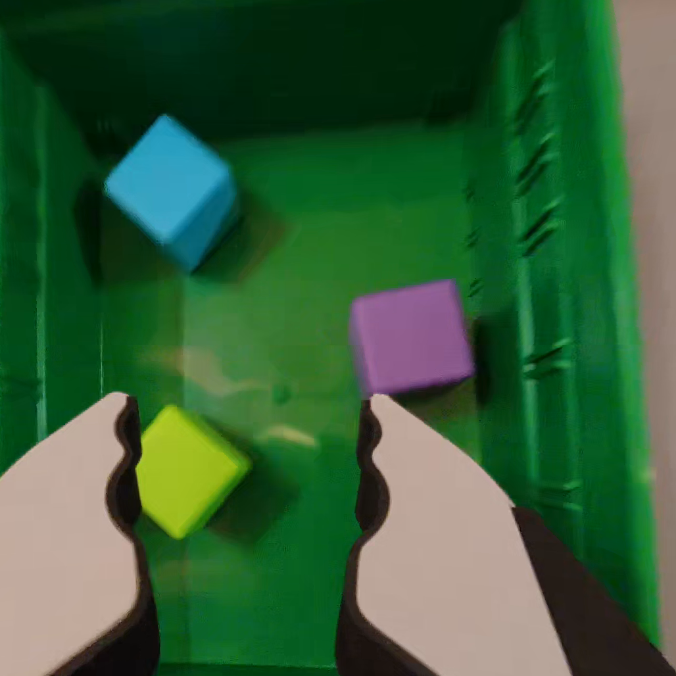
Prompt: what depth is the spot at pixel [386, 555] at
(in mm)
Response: 78 mm from the camera.

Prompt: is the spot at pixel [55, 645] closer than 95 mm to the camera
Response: Yes.

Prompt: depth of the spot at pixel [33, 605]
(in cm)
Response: That's 6.2 cm.

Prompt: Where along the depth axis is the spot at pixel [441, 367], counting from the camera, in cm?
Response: It's roughly 21.8 cm from the lens.

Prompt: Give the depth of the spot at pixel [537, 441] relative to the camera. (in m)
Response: 0.205 m from the camera.

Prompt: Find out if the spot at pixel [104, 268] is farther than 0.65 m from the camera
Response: No.

